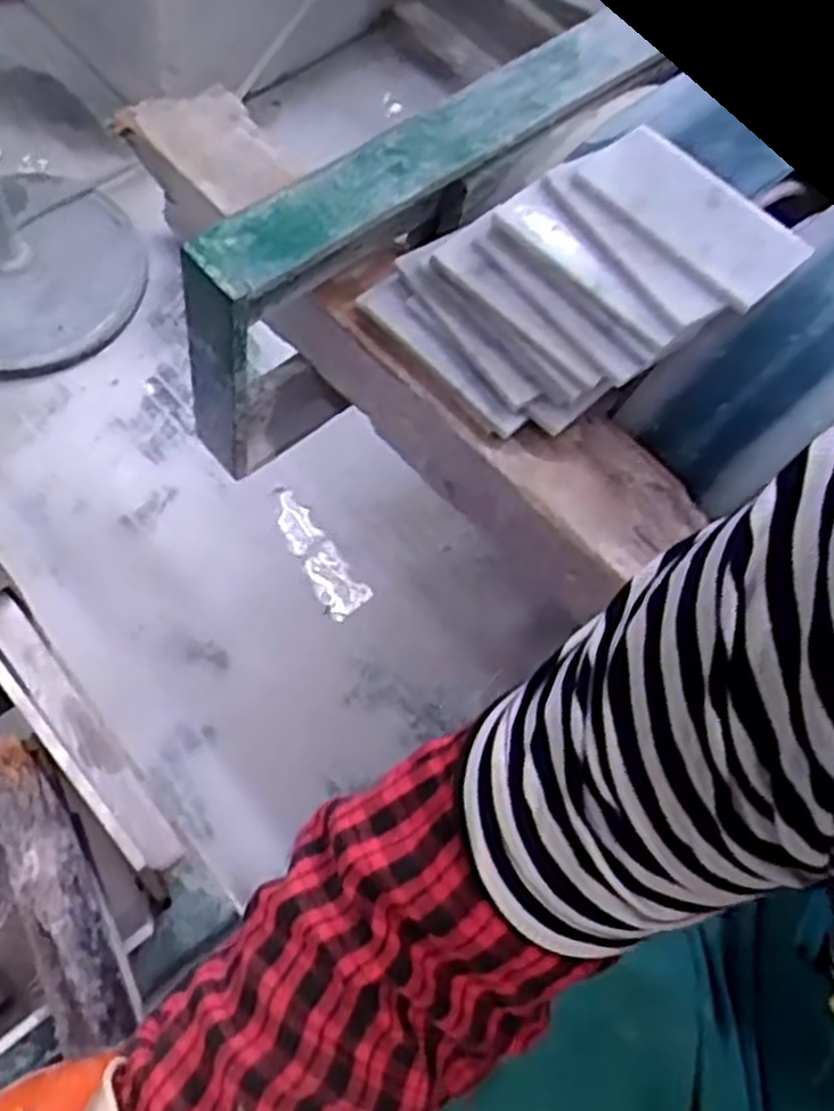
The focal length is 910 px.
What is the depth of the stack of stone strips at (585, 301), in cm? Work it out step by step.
Edge pixels: (360, 304), (811, 249)
True size: about 31.8 cm
Apparent size = sqrt((811 - 360)^2 + (304 - 249)^2) = 454 px
Distance = focal length * true size / apparent size = 910 * 31.8 / 454 = 63.7 cm
